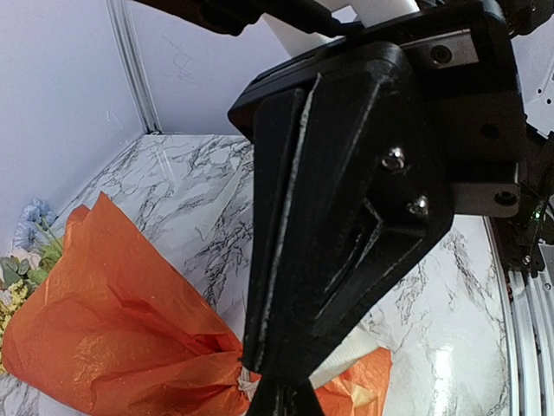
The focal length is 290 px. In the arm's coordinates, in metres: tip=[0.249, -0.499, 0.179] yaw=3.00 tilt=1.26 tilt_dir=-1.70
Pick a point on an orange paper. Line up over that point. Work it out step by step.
Orange paper: at (114, 337)
Spot straight below the gripper: (285, 366)
Error right in the image ≈ -0.171 m
Error up in the image ≈ 0.059 m
Image right, in the arm's axes = (cos(yaw), sin(yaw)) = (cos(3.00), sin(3.00)) = (-0.990, 0.141)
Image up, in the arm's axes = (-sin(yaw), cos(yaw)) = (-0.141, -0.990)
Move = error right × image right + error up × image up = -0.171 × (-0.990, 0.141) + 0.059 × (-0.141, -0.990) = (0.161, -0.083) m
Target = tip + move = (0.249, -0.499) + (0.161, -0.083) = (0.410, -0.582) m
Distance to move = √(0.161² + (-0.083)²) = 0.181 m
Lined up before moving (within 0.02 m)? 0.181 ≥ 0.02, so no
